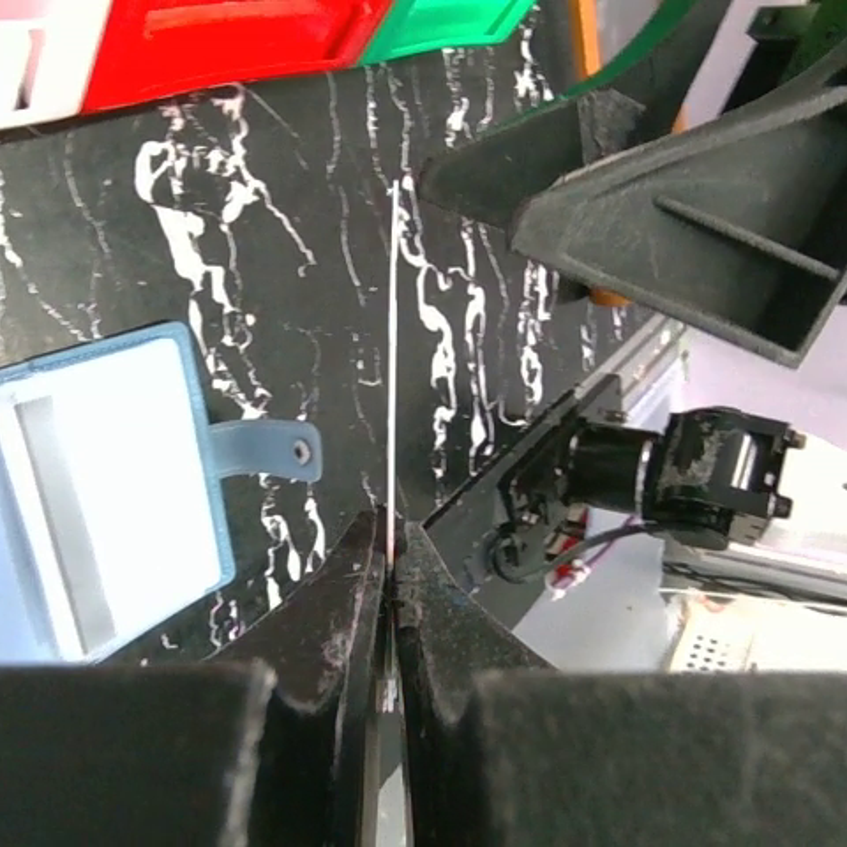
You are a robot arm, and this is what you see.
Which way should the camera turn, left or right, for the red plastic bin at (180,44) to still be visible after whatever is at the centre of the current view has left the frame?
Left.
Suppose the image is mirrored so that its left and right trade places. Is the red plastic bin at (180,44) then on the right or left side?
Right.
